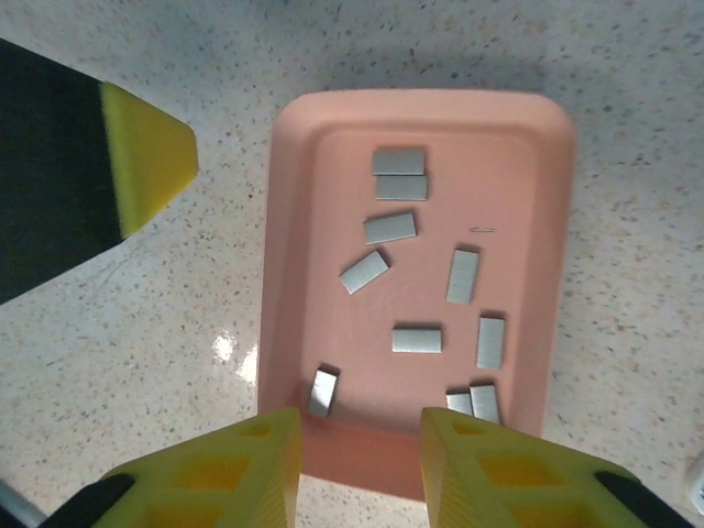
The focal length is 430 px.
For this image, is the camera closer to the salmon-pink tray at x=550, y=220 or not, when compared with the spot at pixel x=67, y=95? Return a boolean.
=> false
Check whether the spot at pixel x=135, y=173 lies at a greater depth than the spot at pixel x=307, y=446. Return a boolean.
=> false
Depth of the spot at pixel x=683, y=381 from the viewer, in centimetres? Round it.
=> 20
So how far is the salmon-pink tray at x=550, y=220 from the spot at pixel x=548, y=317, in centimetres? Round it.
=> 4
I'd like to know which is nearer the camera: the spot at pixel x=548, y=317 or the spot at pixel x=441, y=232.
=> spot at pixel x=548, y=317
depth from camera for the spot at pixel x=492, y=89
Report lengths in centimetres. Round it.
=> 21
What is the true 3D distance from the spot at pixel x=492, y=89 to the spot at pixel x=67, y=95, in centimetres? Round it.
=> 19
